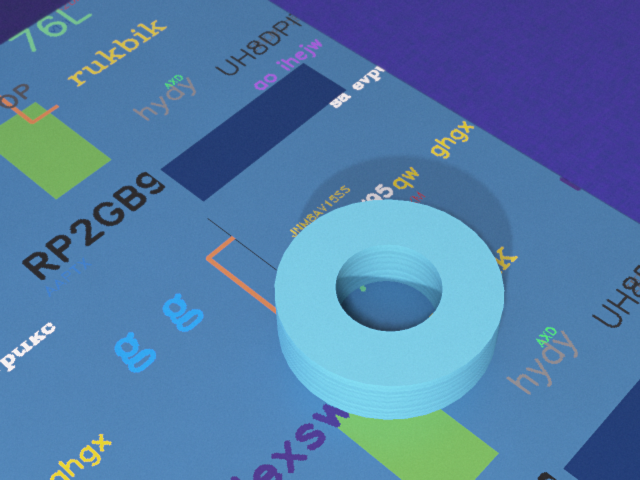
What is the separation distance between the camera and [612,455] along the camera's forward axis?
308 mm

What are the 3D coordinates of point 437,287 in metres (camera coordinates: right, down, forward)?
(0.036, 0.015, 0.331)

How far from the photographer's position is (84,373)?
1.078 feet

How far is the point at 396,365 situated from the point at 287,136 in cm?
11.5

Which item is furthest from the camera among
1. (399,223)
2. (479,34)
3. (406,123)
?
(479,34)

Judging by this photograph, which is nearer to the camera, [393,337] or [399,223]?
[393,337]

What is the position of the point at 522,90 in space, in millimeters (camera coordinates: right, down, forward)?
(302, -223, 1610)

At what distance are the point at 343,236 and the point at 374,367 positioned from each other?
0.048 metres

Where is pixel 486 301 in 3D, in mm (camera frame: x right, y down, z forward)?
(49, 18, 319)

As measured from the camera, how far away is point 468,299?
12.58 inches

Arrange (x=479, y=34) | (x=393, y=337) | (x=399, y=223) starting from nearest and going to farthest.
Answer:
(x=393, y=337) < (x=399, y=223) < (x=479, y=34)

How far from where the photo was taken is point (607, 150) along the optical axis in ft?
5.024

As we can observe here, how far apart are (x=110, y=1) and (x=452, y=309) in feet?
0.683

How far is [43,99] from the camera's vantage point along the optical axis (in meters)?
0.403

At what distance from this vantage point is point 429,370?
305 millimetres

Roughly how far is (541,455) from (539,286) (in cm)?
6.0

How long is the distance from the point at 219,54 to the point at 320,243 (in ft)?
0.383

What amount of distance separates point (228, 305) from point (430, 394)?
0.074 meters

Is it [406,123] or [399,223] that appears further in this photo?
[406,123]

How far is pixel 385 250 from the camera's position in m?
0.335

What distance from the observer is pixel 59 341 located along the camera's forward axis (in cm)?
33.6

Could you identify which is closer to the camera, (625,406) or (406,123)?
(625,406)

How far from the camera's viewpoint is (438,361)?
1.006 feet
